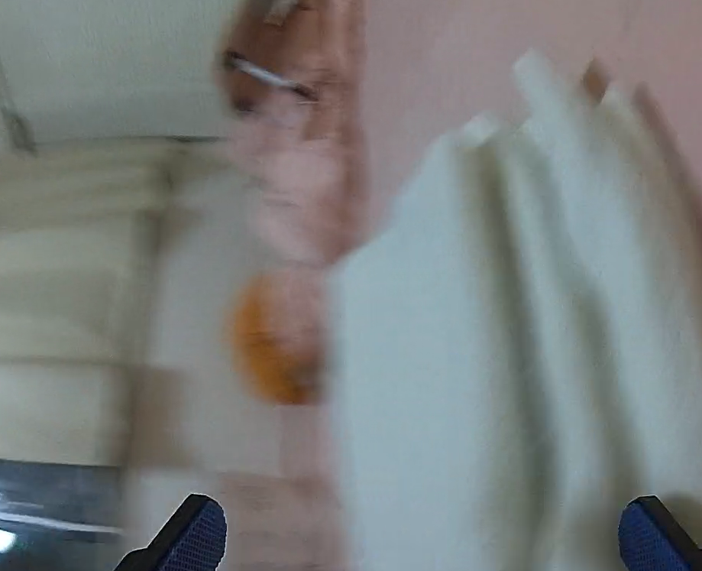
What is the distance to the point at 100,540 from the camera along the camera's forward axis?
1.09 meters

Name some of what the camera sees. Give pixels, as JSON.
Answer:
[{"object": "garment", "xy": [522, 374]}]

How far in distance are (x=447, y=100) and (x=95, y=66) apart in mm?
1615

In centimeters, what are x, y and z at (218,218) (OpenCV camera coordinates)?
(-49.7, -25.8, 171.8)

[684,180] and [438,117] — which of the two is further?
[438,117]

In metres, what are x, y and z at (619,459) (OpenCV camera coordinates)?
(0.081, 0.051, 0.118)

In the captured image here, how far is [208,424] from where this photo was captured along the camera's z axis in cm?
131.3

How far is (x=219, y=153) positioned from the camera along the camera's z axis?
6.222 feet

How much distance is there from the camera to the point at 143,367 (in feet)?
4.47

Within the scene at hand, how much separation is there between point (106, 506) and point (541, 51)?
140.5 cm

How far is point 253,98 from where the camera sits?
3.925 ft

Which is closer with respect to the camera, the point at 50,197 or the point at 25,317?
the point at 25,317

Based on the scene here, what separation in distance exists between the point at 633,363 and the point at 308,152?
78.8 cm

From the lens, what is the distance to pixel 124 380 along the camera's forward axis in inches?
51.89

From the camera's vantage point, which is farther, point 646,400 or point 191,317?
point 191,317

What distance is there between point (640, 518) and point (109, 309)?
1605 mm

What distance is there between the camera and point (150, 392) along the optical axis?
4.357 ft

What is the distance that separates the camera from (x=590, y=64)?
0.634 ft
